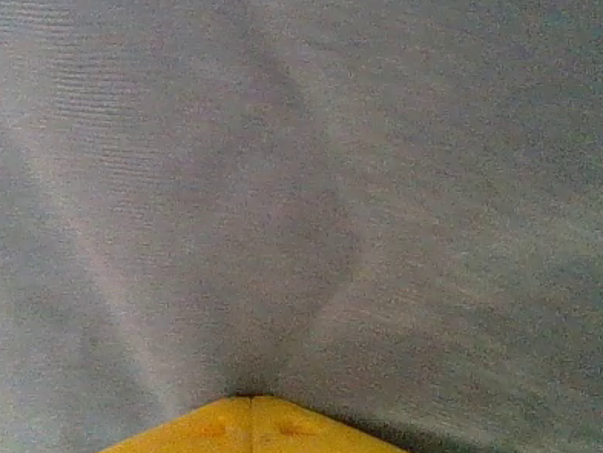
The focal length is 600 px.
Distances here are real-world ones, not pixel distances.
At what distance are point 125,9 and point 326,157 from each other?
0.039 metres

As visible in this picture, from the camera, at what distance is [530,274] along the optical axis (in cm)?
8.1

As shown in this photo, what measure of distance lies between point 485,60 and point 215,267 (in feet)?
0.175

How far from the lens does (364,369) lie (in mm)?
97

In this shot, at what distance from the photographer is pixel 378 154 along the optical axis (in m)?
0.083

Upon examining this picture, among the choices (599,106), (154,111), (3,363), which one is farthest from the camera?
(3,363)

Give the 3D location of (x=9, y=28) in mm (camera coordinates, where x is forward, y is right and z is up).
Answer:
(99, -51, 35)

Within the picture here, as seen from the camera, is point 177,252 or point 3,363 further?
point 3,363

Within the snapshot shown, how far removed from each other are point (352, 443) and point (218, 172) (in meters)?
0.044

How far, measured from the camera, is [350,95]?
3.20 inches

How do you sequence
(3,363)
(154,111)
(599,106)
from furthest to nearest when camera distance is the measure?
(3,363) > (154,111) > (599,106)

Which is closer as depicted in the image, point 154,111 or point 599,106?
point 599,106

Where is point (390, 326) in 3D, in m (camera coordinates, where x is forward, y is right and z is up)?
(0.093, 0.013, -0.015)

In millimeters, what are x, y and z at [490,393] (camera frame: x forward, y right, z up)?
(90, 27, -24)

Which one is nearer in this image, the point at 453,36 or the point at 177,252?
the point at 453,36

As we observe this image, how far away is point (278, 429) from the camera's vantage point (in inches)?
3.22

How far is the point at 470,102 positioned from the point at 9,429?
135 mm

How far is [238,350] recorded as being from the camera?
0.106 meters

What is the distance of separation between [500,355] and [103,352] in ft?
0.251

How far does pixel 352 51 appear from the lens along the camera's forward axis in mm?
79

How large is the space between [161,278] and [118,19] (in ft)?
0.147

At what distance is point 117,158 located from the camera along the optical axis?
0.330 ft

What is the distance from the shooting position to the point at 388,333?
9.3 cm
